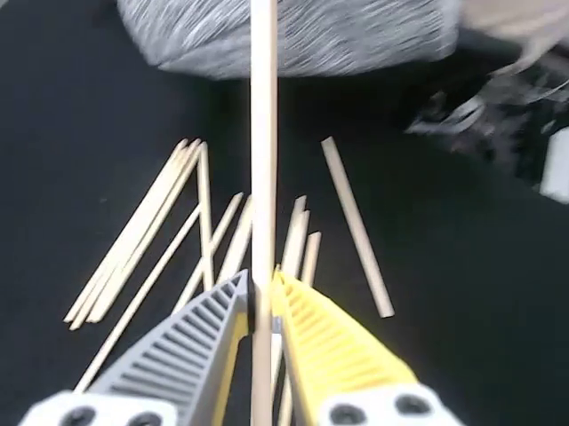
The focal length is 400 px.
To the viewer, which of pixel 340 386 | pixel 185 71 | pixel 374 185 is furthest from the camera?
pixel 374 185

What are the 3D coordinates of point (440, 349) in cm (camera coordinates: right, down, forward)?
(14.3, 12.5, 36.9)

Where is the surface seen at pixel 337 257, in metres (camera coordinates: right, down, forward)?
(0.052, 0.044, 0.388)

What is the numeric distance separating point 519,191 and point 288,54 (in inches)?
12.10

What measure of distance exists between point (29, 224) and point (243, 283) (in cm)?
32.2

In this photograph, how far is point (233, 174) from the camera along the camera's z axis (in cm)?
40.6

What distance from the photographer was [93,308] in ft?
1.121

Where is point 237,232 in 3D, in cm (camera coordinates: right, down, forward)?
(-4.4, 2.0, 38.3)

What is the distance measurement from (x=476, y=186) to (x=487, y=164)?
0.034 metres

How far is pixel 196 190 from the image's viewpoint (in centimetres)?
39.5

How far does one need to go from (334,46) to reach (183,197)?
7.66 inches

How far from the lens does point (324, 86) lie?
0.464 m

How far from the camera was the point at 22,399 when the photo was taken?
0.310m

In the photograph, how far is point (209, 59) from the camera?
291 millimetres

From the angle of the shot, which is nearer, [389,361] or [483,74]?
[389,361]

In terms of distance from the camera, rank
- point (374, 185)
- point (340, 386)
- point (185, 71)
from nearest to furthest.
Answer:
1. point (340, 386)
2. point (185, 71)
3. point (374, 185)

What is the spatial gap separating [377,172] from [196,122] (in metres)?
0.199

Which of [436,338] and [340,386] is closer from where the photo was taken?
[340,386]

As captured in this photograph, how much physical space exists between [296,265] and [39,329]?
0.223 m

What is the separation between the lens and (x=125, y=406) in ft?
0.236

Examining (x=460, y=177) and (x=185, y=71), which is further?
(x=460, y=177)

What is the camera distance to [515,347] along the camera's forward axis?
0.379 metres

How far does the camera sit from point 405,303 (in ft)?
1.248
